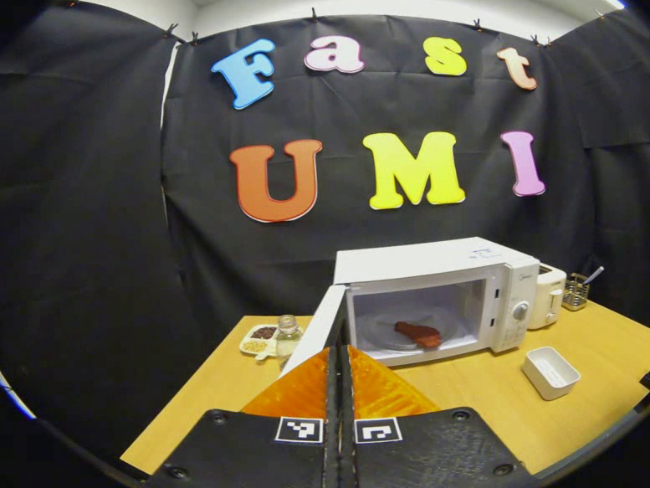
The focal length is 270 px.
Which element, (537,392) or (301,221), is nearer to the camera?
(537,392)

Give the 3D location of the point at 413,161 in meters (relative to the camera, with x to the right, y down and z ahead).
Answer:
(0.300, -0.317, 0.834)

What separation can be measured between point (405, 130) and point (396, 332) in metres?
0.731

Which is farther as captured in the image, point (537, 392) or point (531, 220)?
point (531, 220)

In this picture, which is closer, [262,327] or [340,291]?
[340,291]

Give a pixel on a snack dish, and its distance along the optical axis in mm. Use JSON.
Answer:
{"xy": [256, 338], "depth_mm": 644}

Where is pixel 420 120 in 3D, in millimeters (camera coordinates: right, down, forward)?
(334, -498, 809)

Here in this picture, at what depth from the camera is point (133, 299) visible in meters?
0.638

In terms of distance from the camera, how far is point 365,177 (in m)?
0.842

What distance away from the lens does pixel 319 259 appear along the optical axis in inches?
34.12

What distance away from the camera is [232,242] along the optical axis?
0.836m

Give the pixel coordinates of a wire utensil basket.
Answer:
(575,290)

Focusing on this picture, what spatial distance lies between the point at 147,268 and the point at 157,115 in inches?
22.62

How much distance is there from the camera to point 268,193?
0.834m

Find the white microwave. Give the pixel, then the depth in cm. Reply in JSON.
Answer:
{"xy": [436, 273], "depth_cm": 41.9}

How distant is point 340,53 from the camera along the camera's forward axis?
0.765m

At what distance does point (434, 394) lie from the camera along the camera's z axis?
0.382m

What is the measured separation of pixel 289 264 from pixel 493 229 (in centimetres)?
74.4

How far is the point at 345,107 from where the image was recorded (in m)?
0.806

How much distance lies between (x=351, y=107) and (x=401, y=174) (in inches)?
12.62

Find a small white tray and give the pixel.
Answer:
[549,372]
